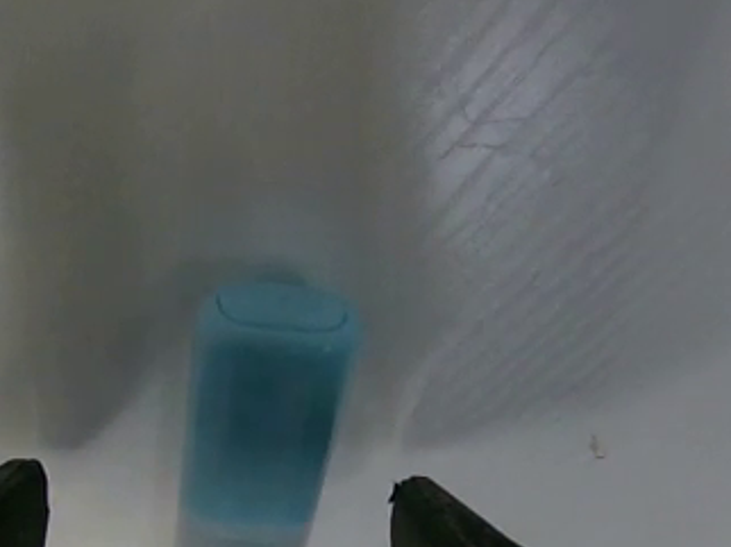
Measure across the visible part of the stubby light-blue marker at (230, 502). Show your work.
Real size ≈ 2.2 cm
Endpoints: (183, 491), (309, 522)
Size in the image = √((309 - 183)² + (522 - 491)²) = 130 px
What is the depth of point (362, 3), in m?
0.111
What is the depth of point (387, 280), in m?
0.138
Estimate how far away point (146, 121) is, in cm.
12.0
